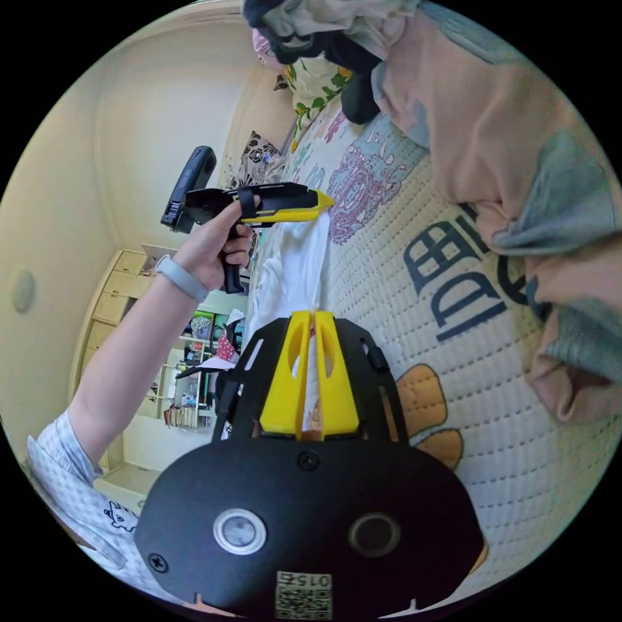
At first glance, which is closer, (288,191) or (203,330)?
(288,191)

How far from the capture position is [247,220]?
200mm

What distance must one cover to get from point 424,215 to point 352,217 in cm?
8.3

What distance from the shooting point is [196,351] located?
2344 millimetres

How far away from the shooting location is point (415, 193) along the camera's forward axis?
0.102 meters

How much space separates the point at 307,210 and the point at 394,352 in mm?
177

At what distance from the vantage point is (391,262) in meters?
0.115

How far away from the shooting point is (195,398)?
2.066 m

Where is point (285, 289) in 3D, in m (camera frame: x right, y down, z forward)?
(-0.040, -0.035, 0.298)

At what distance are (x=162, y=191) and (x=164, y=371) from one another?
98.21 inches

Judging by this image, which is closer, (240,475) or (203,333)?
(240,475)

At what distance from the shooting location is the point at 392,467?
3.9 centimetres

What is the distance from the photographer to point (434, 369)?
0.075 m

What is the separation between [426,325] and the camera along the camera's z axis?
85 mm

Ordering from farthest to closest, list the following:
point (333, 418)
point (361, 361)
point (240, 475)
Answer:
point (361, 361) > point (333, 418) > point (240, 475)

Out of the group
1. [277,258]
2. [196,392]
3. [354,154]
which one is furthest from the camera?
[196,392]

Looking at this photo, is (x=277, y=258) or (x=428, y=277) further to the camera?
(x=277, y=258)

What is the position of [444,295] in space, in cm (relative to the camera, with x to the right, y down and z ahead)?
(6.6, -0.8, 7.9)

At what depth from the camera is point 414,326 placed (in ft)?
0.298

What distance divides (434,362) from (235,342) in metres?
1.592

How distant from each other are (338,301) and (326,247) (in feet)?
0.243

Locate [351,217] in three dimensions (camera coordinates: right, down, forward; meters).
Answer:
(0.039, -0.090, 0.168)

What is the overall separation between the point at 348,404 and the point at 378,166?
7.61 inches
